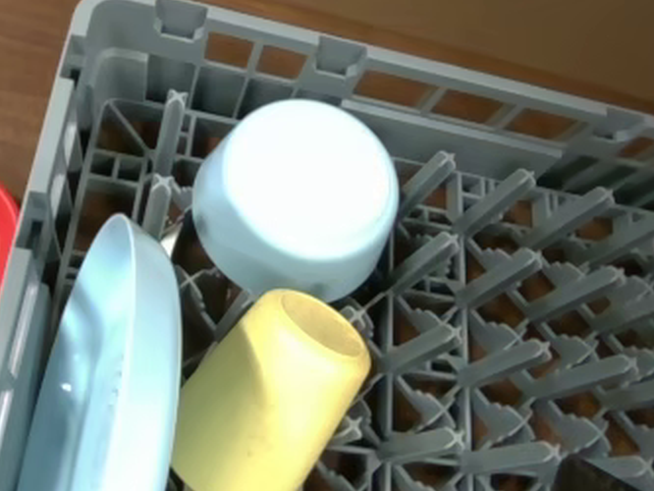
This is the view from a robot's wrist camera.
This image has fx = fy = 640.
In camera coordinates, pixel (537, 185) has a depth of 0.48 m.
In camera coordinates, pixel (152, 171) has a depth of 0.39 m.
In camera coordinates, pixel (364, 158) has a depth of 0.35 m.
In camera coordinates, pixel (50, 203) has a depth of 0.30 m.
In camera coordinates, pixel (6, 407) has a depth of 0.26 m.
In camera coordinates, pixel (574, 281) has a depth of 0.41 m.
